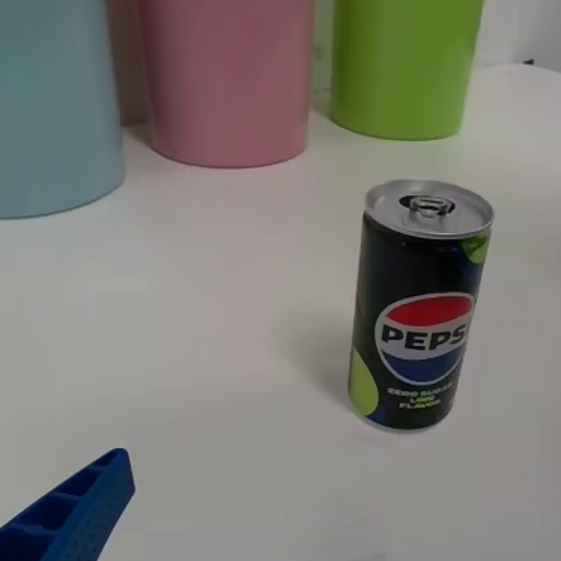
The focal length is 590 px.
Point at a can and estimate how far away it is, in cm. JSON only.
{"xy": [421, 263], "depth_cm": 22.5}
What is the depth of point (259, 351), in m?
0.316
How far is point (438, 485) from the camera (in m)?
0.251
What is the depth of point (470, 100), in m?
0.773
